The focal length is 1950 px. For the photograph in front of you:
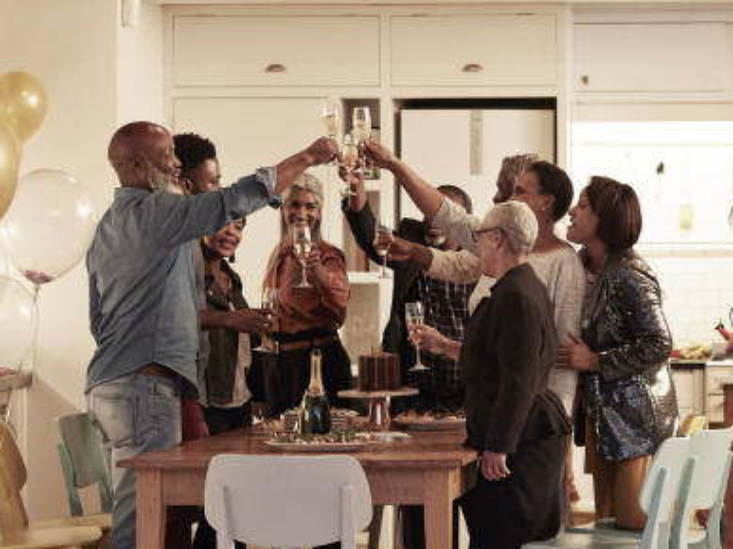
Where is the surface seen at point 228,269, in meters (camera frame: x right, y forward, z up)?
(-0.55, 7.78, 0.02)

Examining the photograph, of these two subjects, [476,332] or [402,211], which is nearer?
[476,332]

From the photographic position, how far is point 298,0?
378 inches

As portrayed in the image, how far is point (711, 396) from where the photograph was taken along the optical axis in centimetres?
959

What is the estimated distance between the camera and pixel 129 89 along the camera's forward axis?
9.12 meters

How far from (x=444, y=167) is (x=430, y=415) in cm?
231

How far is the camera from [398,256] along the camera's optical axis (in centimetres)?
757

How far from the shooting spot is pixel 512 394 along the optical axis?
6.05 meters

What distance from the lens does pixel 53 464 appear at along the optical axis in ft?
29.1

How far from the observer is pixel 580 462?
33.2 feet

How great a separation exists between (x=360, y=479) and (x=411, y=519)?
96.1 inches

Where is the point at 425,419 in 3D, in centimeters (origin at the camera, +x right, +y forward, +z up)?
(22, 731, -55)

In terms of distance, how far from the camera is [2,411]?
8.42 m

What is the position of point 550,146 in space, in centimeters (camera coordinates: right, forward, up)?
(91, 966, 63)

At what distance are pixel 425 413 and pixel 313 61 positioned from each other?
8.28 feet

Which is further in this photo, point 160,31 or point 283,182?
point 160,31

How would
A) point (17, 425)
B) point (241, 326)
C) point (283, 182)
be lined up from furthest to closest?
1. point (17, 425)
2. point (241, 326)
3. point (283, 182)

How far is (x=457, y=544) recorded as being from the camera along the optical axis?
9312 mm

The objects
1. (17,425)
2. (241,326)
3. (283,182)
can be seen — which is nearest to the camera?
(283,182)

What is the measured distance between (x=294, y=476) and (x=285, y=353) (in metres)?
2.14

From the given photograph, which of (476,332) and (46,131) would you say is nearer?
(476,332)

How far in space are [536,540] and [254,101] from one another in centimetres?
405

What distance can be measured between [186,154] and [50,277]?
3.18 ft
